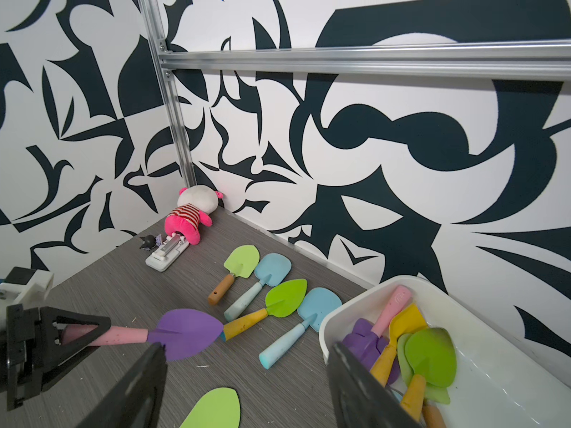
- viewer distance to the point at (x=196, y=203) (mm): 669
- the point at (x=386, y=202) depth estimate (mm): 489
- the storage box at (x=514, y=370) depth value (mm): 401
